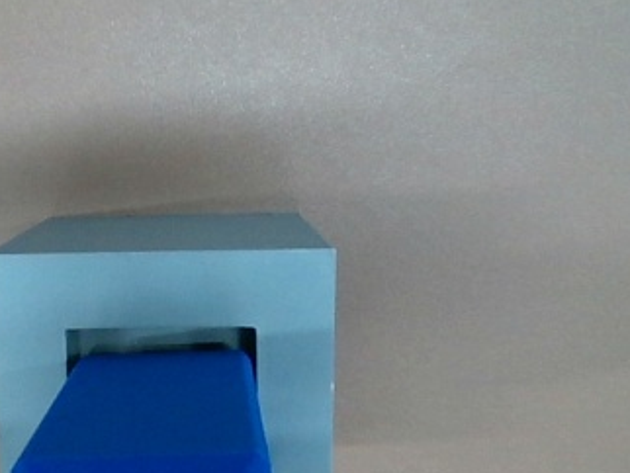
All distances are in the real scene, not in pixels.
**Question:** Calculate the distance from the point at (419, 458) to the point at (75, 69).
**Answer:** Around 19.4 cm

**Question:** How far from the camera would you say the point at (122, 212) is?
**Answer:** Around 26.6 cm

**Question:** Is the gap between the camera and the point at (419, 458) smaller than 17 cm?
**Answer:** Nope

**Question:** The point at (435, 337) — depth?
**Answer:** Around 28.9 cm

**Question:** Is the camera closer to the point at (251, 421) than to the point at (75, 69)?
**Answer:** Yep

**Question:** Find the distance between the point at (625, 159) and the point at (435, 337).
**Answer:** Around 9.3 cm

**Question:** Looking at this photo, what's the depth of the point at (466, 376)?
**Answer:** Around 29.3 cm

